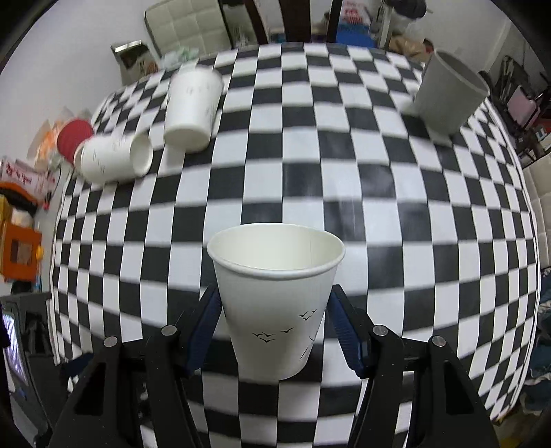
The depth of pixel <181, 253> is 7.9in.
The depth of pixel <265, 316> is 3.3in.
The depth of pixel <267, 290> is 3.1in.
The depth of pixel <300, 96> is 9.0in.
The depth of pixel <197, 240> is 7.9in.
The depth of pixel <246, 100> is 9.4in.
